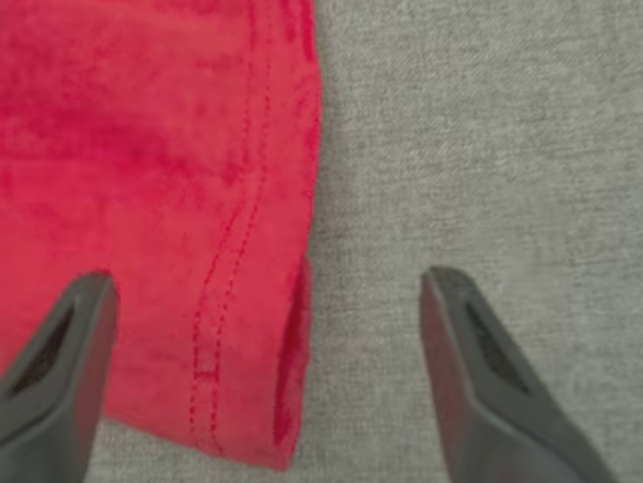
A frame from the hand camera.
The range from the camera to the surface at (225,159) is 6.3 inches.
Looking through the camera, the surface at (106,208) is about 6.5 inches away.
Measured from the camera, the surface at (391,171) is 6.2 inches away.
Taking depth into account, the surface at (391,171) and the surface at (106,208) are 2.5 inches apart.
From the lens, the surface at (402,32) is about 6.7 inches away.
